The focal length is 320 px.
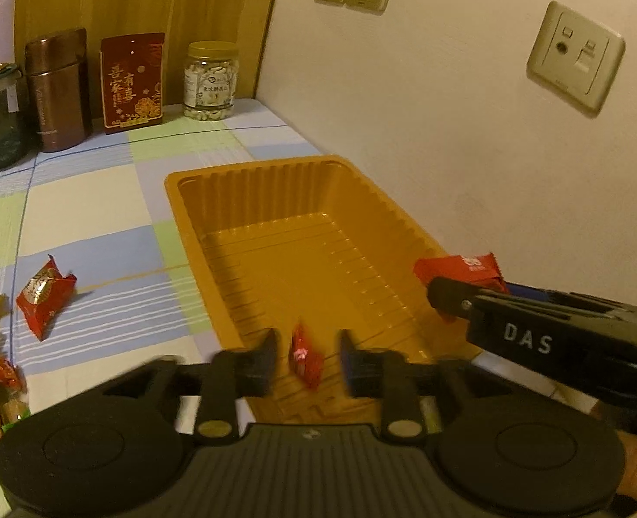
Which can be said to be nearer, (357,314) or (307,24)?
(357,314)

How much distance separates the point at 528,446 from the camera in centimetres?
4.7

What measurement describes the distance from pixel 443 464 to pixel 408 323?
0.867 feet

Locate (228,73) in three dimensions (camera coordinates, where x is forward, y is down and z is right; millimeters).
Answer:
(484, -322, -155)

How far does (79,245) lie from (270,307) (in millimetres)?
217

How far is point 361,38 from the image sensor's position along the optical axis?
383 mm

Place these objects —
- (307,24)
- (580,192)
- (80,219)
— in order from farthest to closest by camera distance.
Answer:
(307,24) > (80,219) > (580,192)

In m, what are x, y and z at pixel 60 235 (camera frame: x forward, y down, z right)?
(0.277, -0.026, -0.287)

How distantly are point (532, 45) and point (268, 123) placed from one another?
0.465 m

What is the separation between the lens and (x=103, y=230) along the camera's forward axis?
0.299m

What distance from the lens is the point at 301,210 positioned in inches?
14.97

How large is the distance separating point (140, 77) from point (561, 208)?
0.593m

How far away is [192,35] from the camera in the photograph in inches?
18.59

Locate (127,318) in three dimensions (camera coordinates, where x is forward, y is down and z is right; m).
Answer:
(0.239, 0.051, -0.162)

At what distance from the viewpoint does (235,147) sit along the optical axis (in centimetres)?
47.6

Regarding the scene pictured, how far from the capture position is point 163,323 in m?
0.245

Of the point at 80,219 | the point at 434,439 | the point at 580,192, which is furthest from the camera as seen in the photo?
the point at 80,219

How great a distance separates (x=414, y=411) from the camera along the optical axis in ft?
0.222

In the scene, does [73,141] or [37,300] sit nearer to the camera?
[37,300]

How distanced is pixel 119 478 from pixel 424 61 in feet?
1.398

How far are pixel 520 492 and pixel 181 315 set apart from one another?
0.266m

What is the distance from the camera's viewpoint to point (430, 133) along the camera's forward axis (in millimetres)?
351
